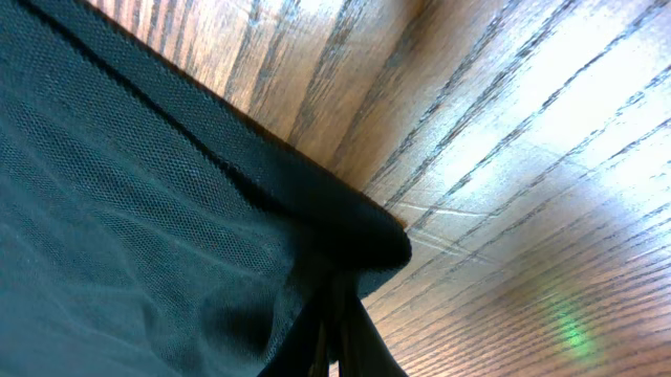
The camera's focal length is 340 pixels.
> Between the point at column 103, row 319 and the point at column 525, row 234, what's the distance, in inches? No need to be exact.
7 inches.
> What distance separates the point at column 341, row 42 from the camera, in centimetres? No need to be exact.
7 centimetres.
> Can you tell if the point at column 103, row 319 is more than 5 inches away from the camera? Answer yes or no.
Yes.
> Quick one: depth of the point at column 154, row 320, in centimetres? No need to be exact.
15 centimetres.
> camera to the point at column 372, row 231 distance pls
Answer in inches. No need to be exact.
4 inches.
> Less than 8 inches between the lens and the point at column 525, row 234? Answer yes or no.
Yes.
